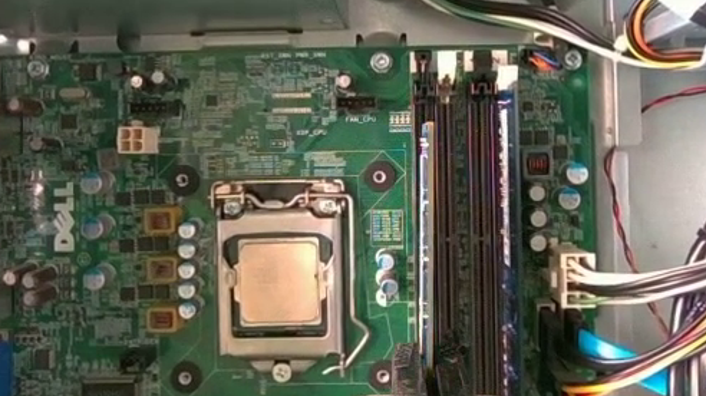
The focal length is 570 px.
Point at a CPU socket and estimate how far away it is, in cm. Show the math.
Pixel: (284, 230)
Endpoints: (281, 180), (281, 360)
Size in pixels = 360 - 180 = 180 px
True size ~ 6.8 cm
Depth = focal length * true size / size in pixels = 570 * 6.8 / 180 = 21.5 cm
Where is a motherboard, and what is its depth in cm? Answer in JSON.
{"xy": [217, 233], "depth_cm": 21.6}
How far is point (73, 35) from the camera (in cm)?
22.7
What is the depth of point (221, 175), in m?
0.219
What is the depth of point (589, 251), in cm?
21.7
